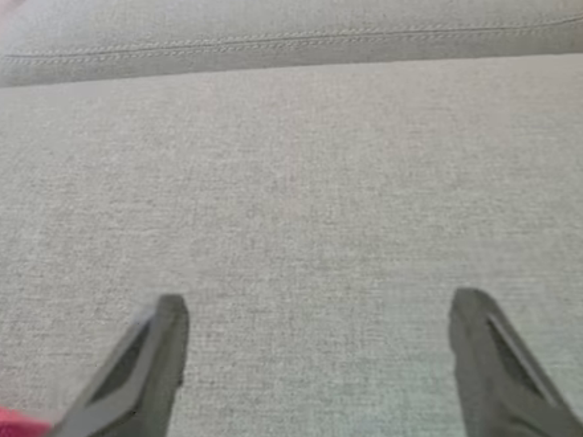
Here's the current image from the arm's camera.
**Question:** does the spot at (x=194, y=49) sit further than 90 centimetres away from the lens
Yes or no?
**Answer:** No

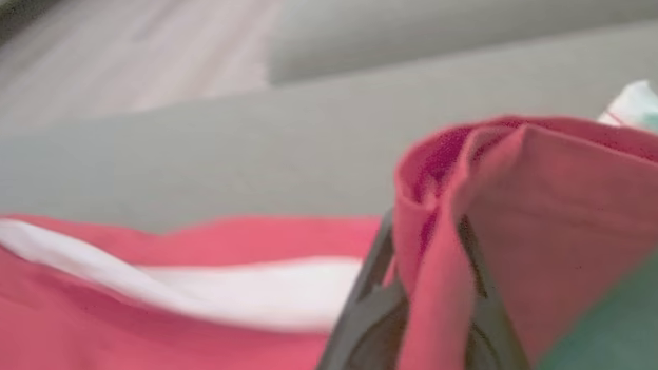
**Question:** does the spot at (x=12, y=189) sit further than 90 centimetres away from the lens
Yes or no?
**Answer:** No

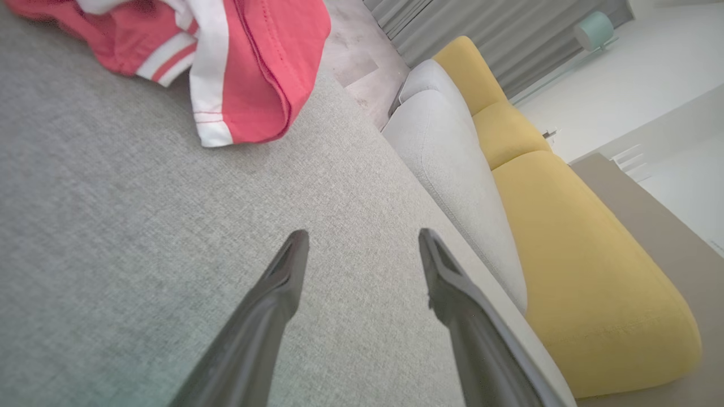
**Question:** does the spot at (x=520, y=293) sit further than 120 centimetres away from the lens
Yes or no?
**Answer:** No

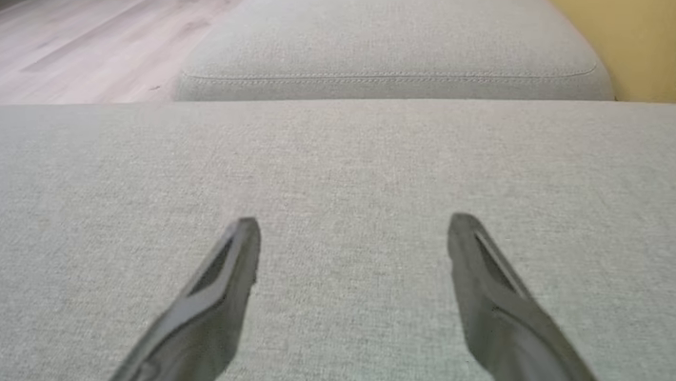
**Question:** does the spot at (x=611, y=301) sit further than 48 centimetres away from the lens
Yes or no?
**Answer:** No

